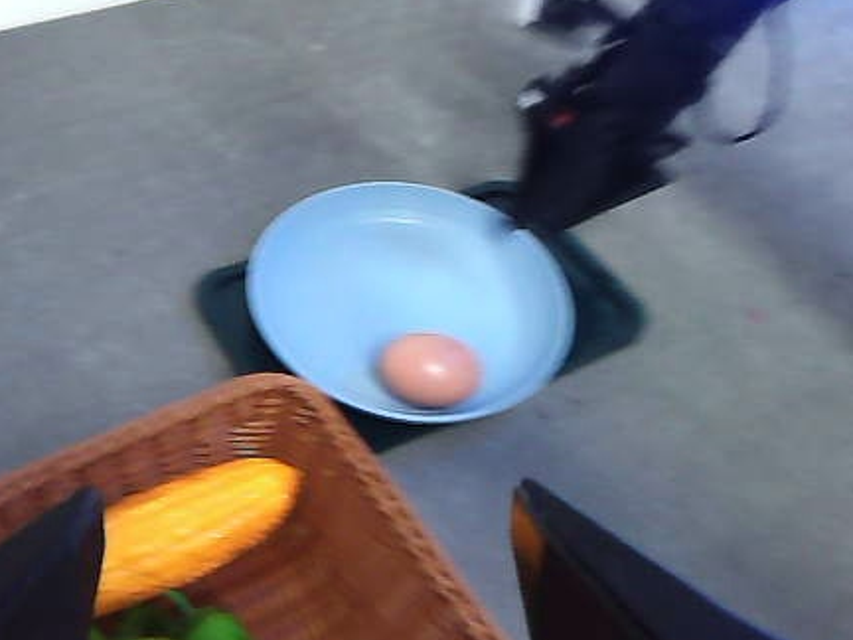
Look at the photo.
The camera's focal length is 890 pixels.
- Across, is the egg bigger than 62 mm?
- No.
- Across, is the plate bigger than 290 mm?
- No.
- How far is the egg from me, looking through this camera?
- 529 mm.
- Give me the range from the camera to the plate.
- 626 mm.
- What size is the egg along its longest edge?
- 61 mm.
